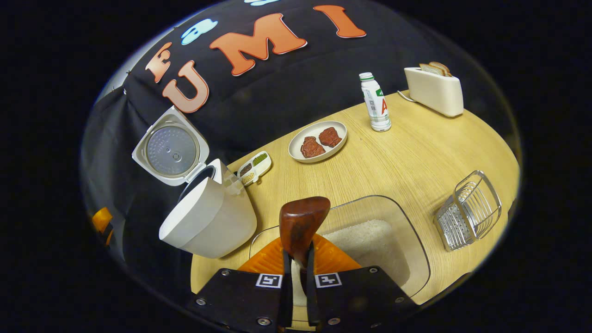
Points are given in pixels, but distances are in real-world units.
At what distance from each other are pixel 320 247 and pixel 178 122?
464 millimetres

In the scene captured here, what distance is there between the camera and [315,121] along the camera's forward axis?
63.6cm

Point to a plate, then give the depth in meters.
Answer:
(317, 141), 0.481 meters

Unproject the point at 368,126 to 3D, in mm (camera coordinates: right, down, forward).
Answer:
(224, -153, 416)

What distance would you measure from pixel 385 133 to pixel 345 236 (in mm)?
326

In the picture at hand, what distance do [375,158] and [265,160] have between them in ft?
1.268

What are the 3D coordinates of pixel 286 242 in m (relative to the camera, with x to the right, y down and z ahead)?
(-0.008, 0.060, 0.095)

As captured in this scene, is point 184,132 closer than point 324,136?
Yes

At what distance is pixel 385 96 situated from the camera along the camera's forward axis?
50.5 cm

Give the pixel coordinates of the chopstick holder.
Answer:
(469, 210)

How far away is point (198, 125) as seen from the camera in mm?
640

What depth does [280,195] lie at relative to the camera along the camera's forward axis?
0.388 meters

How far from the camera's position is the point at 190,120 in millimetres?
606

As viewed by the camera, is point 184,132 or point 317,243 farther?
point 184,132

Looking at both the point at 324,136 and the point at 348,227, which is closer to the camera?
the point at 348,227

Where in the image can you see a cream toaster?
(434,90)

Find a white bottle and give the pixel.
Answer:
(375, 102)

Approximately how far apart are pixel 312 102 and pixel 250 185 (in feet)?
1.571

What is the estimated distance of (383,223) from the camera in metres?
0.200

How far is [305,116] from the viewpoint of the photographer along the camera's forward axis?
66.1 centimetres

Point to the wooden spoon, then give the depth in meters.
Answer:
[303,222], 0.086 meters

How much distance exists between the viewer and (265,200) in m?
0.406
